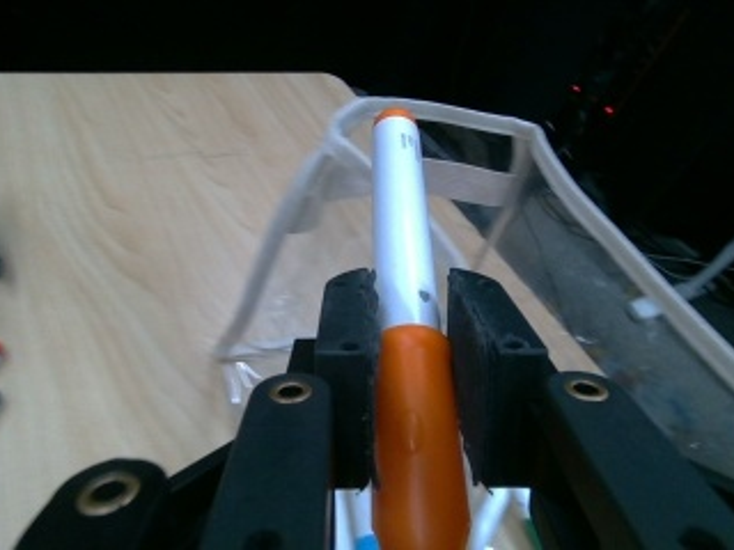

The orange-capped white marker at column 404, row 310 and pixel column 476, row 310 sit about 0.03 m from each other.
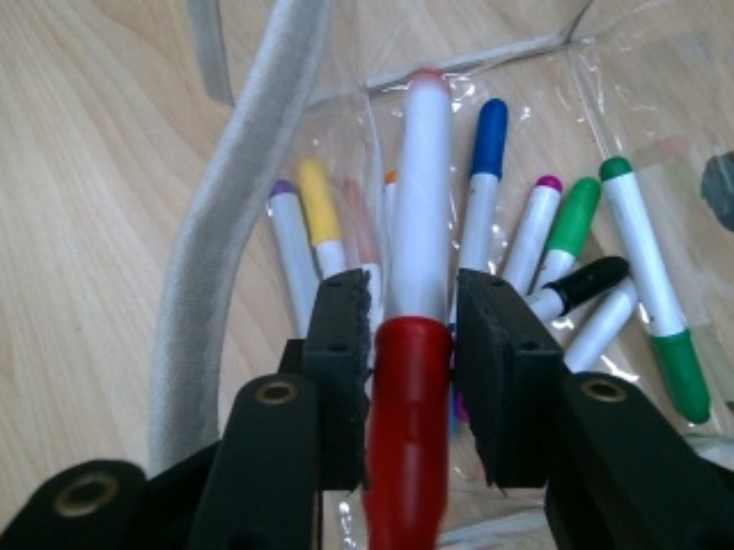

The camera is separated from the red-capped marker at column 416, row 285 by 0.11 m.
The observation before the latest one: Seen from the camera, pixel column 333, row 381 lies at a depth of 0.08 m.
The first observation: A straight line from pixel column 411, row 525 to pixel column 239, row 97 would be 0.60 m long.
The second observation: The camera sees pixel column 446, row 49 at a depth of 0.29 m.
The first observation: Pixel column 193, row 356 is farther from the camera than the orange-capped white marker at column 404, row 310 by 0.25 m.
